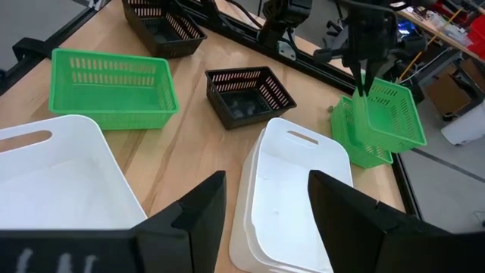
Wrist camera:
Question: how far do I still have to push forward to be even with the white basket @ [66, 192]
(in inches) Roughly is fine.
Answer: About 6 in

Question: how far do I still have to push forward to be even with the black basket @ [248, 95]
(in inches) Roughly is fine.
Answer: About 16 in

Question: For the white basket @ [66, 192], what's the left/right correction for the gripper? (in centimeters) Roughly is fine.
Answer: Left 22 cm

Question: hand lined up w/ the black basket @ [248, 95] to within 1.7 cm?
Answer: No

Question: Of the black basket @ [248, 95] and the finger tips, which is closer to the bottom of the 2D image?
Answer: The finger tips

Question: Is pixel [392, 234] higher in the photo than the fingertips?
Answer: No

